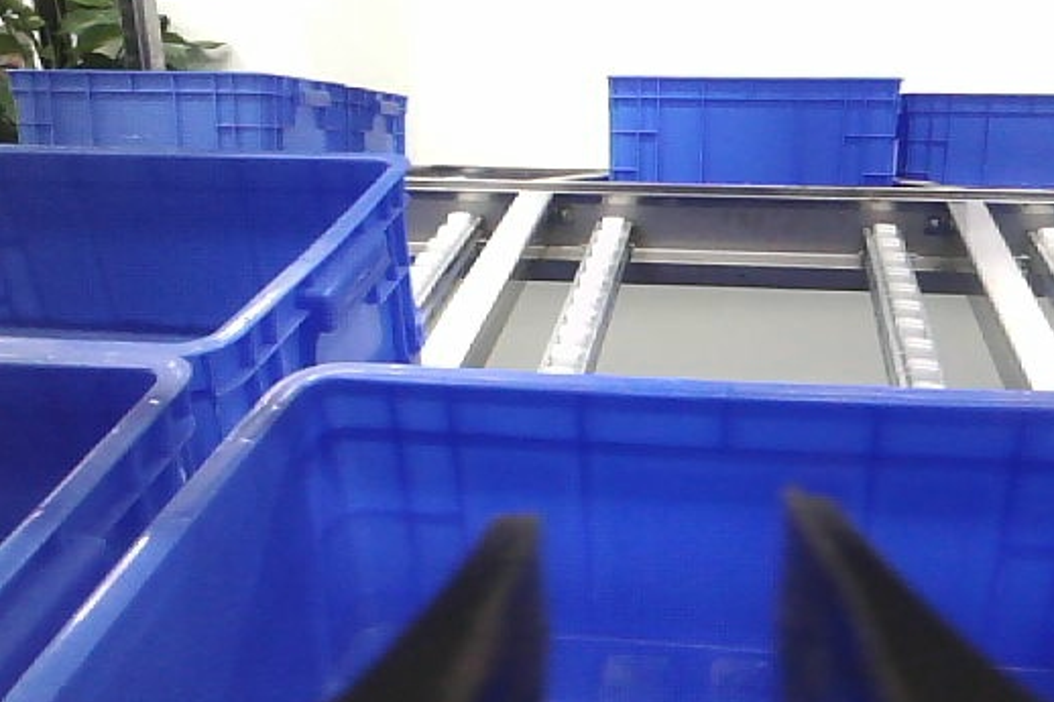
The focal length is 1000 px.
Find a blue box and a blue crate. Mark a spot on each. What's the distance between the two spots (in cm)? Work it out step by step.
Blue box: at (961, 139), depth ~ 177.4 cm
Blue crate: at (680, 129), depth ~ 147.7 cm
Gap in the image plane ~ 50.8 cm
Depth gap = 177.4 - 147.7 = 29.7 cm
Total distance = sqrt(gap in the image plane**2 + depth gap**2) = sqrt(50.8**2 + 29.7**2) = 58.8 cm
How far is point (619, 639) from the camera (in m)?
0.084
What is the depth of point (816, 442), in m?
0.472
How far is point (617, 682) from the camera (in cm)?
7.7
